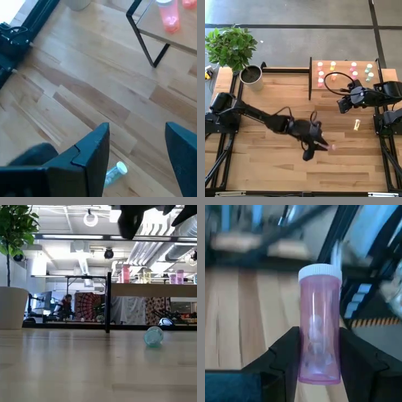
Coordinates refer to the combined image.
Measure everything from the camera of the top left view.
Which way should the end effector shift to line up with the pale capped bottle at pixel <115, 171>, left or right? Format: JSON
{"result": "left"}
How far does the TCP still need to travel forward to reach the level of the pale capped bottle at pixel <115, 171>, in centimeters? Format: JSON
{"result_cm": 20.4}
